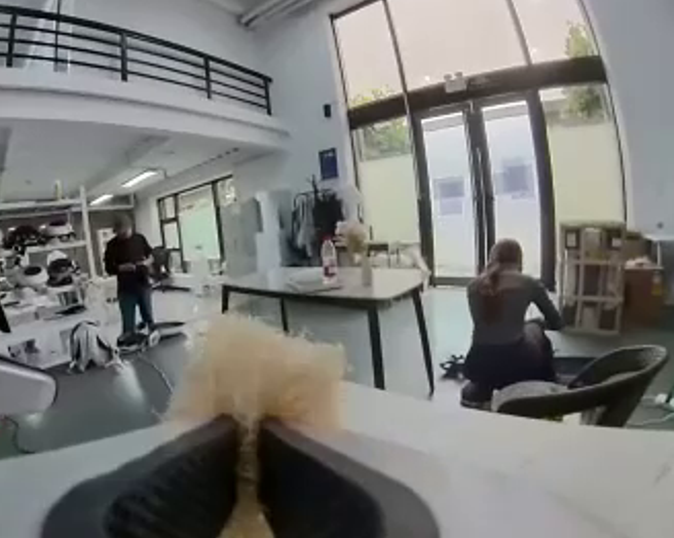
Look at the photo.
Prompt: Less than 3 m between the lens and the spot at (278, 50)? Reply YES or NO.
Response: NO

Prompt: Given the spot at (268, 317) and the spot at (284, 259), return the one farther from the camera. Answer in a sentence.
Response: In this photo, of the spot at (268, 317) and the spot at (284, 259), the more distant one is the spot at (284, 259).

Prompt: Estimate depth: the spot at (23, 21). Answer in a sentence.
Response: The z-distance from the camera to the spot at (23, 21) is 1.61 m.

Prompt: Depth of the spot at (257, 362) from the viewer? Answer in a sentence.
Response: Looking through the camera, the spot at (257, 362) is about 0.11 m away.

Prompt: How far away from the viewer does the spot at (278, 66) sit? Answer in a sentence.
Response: From the viewpoint of this photo, the spot at (278, 66) is 4.81 m away.

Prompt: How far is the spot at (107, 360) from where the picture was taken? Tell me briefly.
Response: The spot at (107, 360) sits 2.30 m from the camera.

